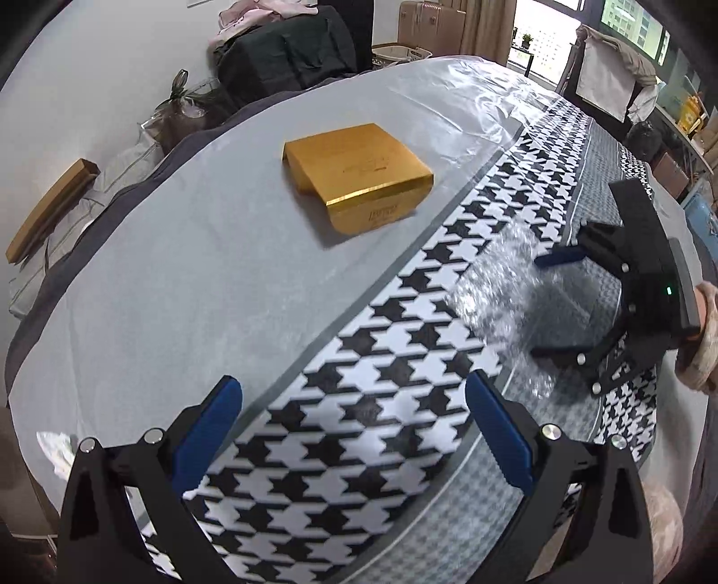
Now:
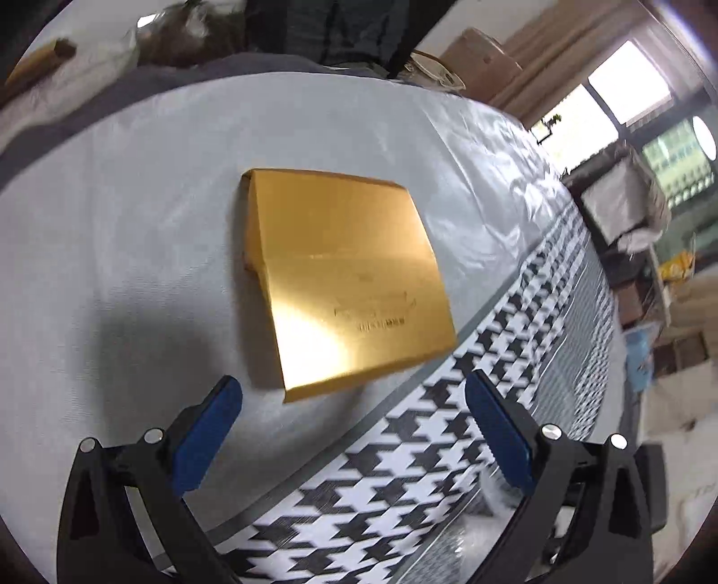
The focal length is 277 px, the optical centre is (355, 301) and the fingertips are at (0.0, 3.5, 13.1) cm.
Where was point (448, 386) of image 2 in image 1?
[466, 223]
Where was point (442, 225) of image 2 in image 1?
[423, 141]
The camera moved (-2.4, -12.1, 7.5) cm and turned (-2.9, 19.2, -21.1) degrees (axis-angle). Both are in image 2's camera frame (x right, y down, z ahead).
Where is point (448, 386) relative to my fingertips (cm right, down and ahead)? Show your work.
Match in image 1: (466, 223)
Lens distortion: small
Corrected for the turn = (466, 223) rotated by (2.9, -19.2, 21.1) degrees = (391, 241)
Shift in y = 241 − 386 = -145 px
Pixels from centre = 241 − 301 = -60 px
Depth = (focal length × move down − pixels from centre × move ahead) ÷ shift = (277 × (-12.1) − (-60) × 7.5) ÷ (-145) = (-3351.7 − (-450)) ÷ (-145) = -2901.7 ÷ (-145) = 20.0 cm
Right of the camera ≈ 7.3 cm
Down from the camera ≈ 6.6 cm
From the fingertips = (right, down, depth) − fingertips = (7.3, 6.6, 20.0) − (0.0, 3.5, 13.1) = (7.3, 3.1, 6.9) cm
Between the fingers? no
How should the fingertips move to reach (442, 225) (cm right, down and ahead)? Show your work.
Match in image 1: (423, 141)
Lens distortion: too large to triangulate
Estimated depth ≈ 23.1 cm
Right of the camera ≈ 7.8 cm
Down from the camera ≈ -6.8 cm
From the fingertips = (right, down, depth) − fingertips = (7.8, -6.8, 23.1) − (0.0, 3.5, 13.1) = (7.8, -10.3, 10.0) cm
Between the fingers? no
